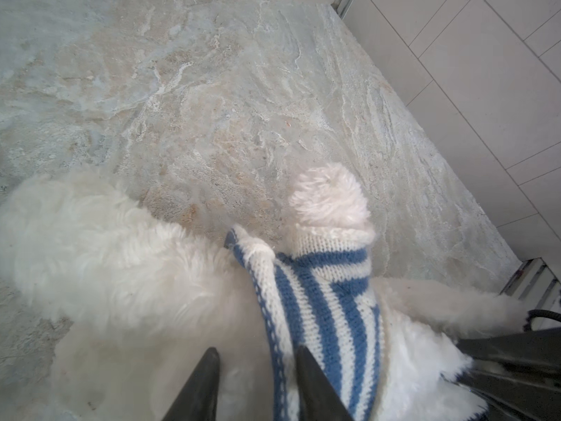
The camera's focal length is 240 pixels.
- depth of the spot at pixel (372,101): 21.3 inches
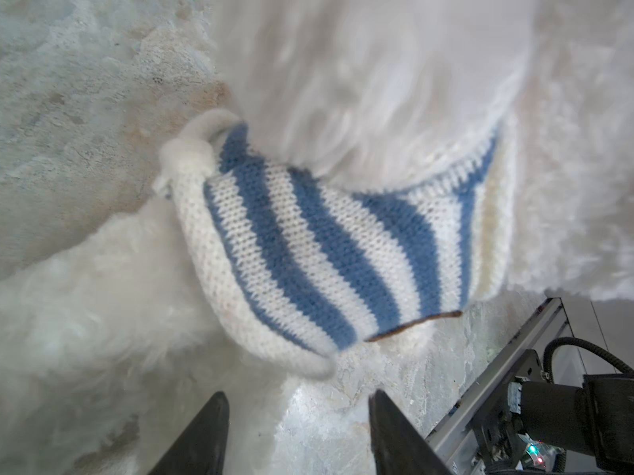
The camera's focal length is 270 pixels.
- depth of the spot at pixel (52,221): 5.1 inches
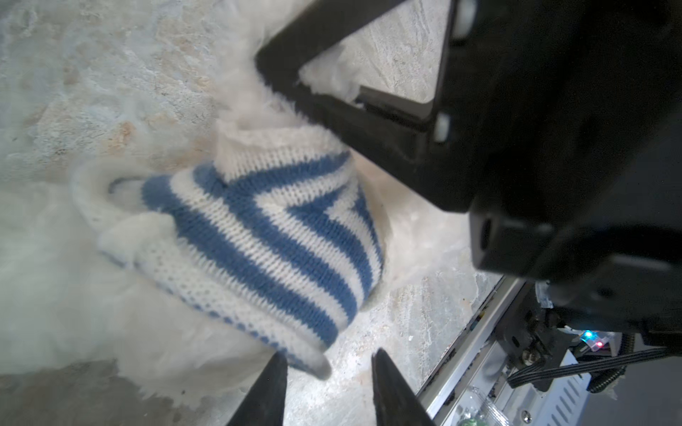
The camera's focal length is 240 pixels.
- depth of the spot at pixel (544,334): 9.9 inches
